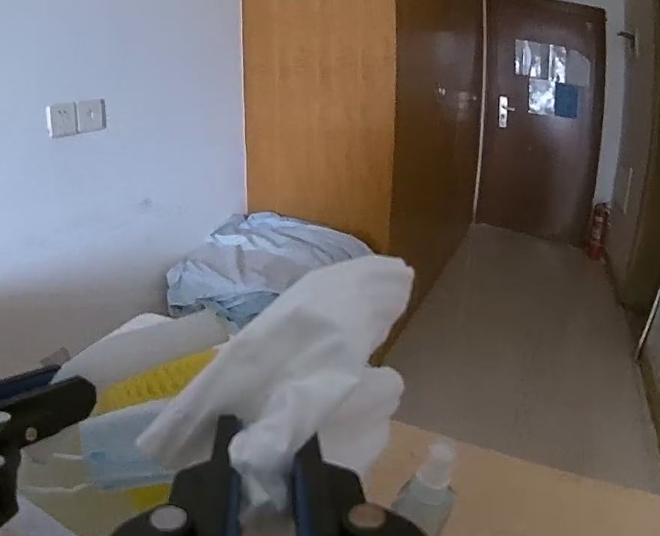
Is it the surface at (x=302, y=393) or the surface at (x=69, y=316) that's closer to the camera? surface at (x=302, y=393)
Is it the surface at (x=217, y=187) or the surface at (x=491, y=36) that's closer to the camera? surface at (x=217, y=187)
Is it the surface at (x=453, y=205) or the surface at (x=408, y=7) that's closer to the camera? surface at (x=408, y=7)
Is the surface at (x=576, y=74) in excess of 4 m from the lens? No.
